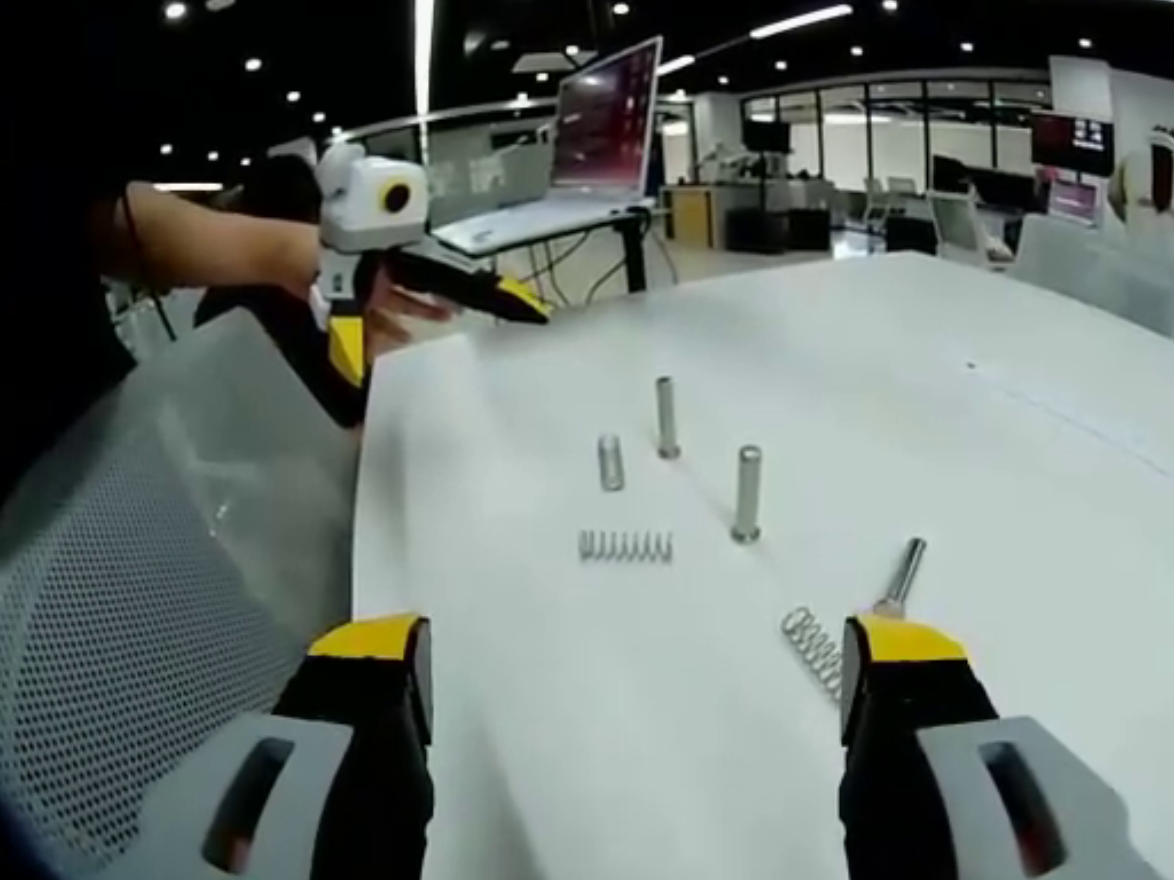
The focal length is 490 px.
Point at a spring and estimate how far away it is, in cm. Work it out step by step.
Pixel: (597, 546)
Endpoints: (578, 545), (672, 548)
Size in the image = sqrt((672 - 578)^2 + (548 - 545)^2) = 94 px
Physical size: about 5.3 cm
Depth = focal length * physical size / size in the image = 490 * 5.3 / 94 = 27.6 cm
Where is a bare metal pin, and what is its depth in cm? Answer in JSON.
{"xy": [750, 461], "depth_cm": 23.7}
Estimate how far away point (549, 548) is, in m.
0.276
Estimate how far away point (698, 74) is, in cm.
496.5
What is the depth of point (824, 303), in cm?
66.3
